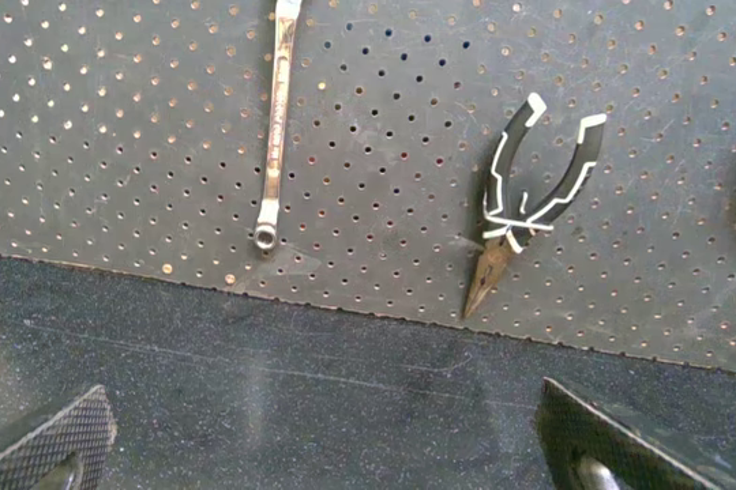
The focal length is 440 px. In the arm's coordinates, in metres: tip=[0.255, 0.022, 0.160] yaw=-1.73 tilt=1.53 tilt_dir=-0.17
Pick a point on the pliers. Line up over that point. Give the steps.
Pliers: at (564, 188)
Spot straight below the gripper: below the image
Error right in the image ≈ 0.146 m
Error up in the image ≈ 0.199 m
Image right, in the arm's axes = (cos(yaw), sin(yaw)) = (cos(-1.73), sin(-1.73)) = (-0.159, -0.987)
Image up, in the arm's axes = (-sin(yaw), cos(yaw)) = (0.987, -0.159)
Move = error right * image right + error up * image up = 0.146 * (-0.159, -0.987) + 0.199 * (0.987, -0.159) = (0.173, -0.176) m
Goal = tip + move = (0.255, 0.022) + (0.173, -0.176) = (0.428, -0.154) m
Distance to move = sqrt(0.173^2 + (-0.176)^2) = 0.247 m
Lined up before the move (within 0.02 m)? 0.247 >= 0.02, so no
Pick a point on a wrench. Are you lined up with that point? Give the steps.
Wrench: at (276, 123)
Spot straight below the gripper: below the image
Error right in the image ≈ -0.042 m
Error up in the image ≈ 0.242 m
Image right, in the arm's axes = (cos(yaw), sin(yaw)) = (cos(-1.73), sin(-1.73)) = (-0.159, -0.987)
Image up, in the arm's axes = (-sin(yaw), cos(yaw)) = (0.987, -0.159)
Move = error right * image right + error up * image up = -0.042 * (-0.159, -0.987) + 0.242 * (0.987, -0.159) = (0.246, 0.003) m
Goal = tip + move = (0.255, 0.022) + (0.246, 0.003) = (0.501, 0.025) m
Distance to move = sqrt(0.246^2 + 0.003^2) = 0.246 m
Lined up (within 0.02 m)? 0.246 >= 0.02, so no
